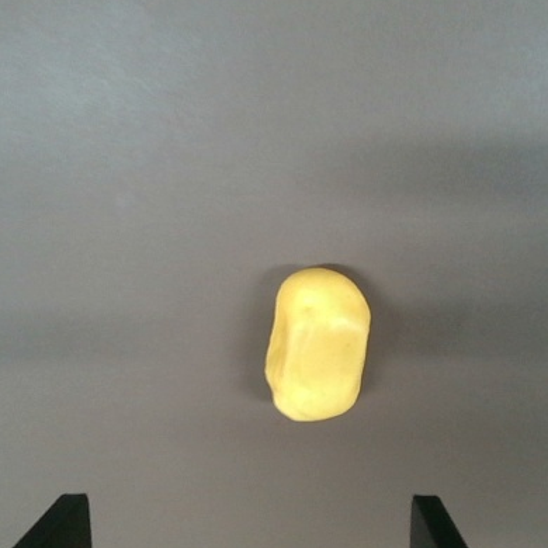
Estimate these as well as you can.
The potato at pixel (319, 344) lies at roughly 29.6 centimetres from the camera.
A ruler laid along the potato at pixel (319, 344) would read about 8.7 centimetres.
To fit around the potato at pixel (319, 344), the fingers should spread 5.5 centimetres.
